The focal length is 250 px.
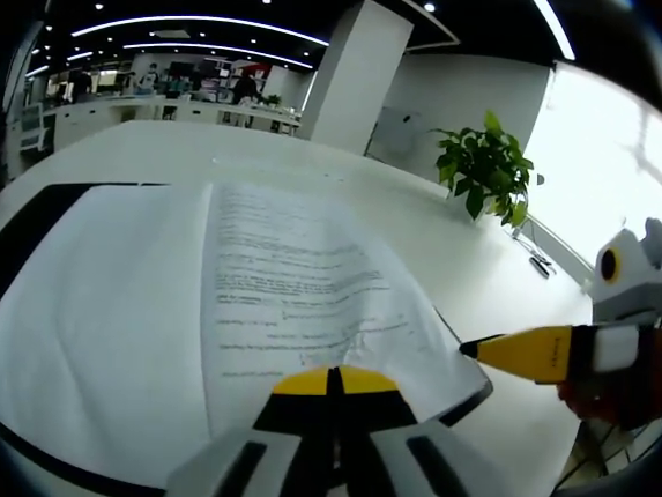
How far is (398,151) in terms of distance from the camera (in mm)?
3101

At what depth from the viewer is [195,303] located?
4.94 inches

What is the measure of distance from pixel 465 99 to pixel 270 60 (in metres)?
5.50

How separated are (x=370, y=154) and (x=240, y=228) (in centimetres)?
378.0

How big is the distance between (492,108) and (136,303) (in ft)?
10.12

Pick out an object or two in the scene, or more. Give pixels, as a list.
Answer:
- plant [485,170]

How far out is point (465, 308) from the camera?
0.24 metres

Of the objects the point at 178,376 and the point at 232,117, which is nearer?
the point at 178,376

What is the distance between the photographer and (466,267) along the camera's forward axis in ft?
1.12

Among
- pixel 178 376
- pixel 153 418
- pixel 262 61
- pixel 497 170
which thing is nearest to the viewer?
pixel 153 418

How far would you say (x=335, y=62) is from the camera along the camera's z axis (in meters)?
2.19

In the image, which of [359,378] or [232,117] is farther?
[232,117]

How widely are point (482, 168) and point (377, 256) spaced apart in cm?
59.3

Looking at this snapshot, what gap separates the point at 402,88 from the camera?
3066 mm

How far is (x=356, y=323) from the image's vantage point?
154mm

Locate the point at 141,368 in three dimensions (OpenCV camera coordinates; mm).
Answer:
(-91, 56, 79)

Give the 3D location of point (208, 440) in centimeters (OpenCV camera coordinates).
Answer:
(-5.0, 7.8, 6.6)

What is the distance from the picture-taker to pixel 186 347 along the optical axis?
3.93 inches
